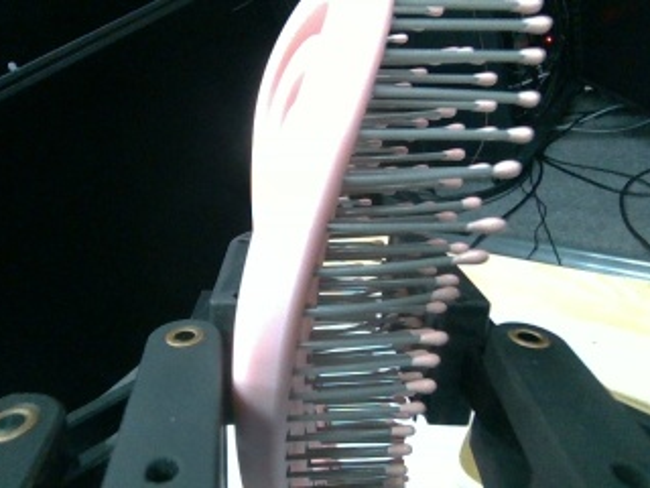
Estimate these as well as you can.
What's the depth of the hairbrush at (303, 204) in this frame?
approx. 6.1 cm
Which one is deeper in the image, the point at (334, 381) or the point at (157, 428)?
the point at (334, 381)
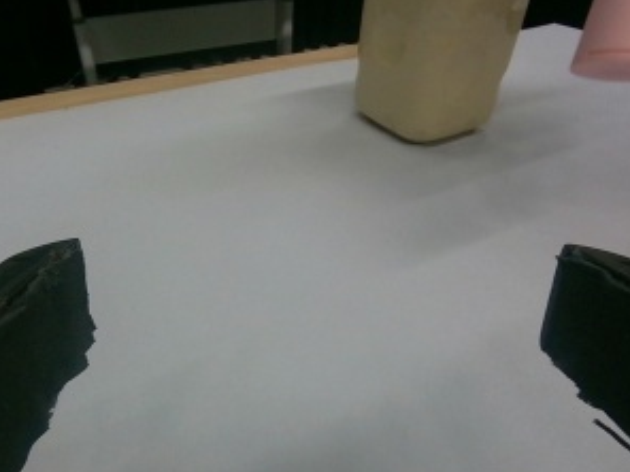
What's the depth of the pale block at (435, 62) in this frame?
approx. 29.1 cm
Which one is deeper in the image, the point at (92, 22) or the point at (143, 336)?
the point at (92, 22)
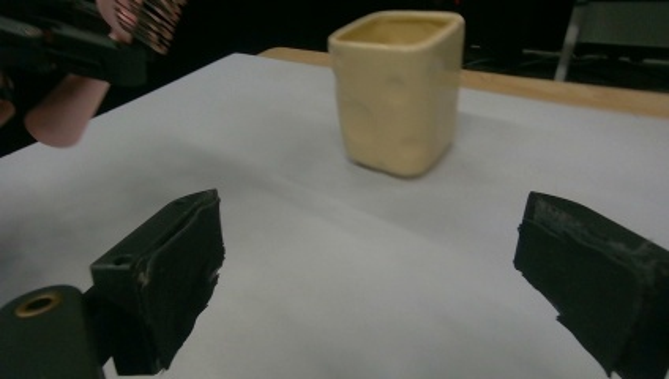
What's the depth of the cup at (398, 90) in this frame?
approx. 23.5 cm
Which one is deeper in the image, the point at (624, 139) or the point at (44, 122)?
the point at (624, 139)
